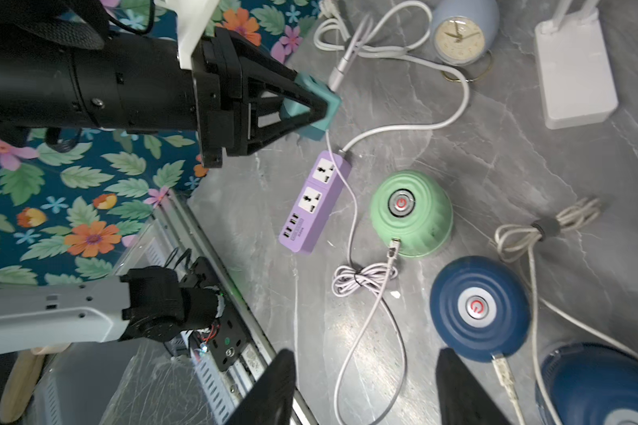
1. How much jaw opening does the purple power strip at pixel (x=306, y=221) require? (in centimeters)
Roughly 5.7 centimeters.
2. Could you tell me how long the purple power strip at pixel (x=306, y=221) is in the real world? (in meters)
Around 0.141 meters, longest side.
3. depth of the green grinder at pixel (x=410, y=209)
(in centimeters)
The camera is 27.4 centimeters from the green grinder at pixel (x=410, y=209).
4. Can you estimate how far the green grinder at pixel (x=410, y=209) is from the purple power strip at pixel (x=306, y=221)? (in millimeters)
It's about 204 millimeters.
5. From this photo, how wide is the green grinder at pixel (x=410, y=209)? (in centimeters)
Somewhere near 7.9 centimeters.
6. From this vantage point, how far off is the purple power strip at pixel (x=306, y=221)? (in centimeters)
It's 42.6 centimeters away.
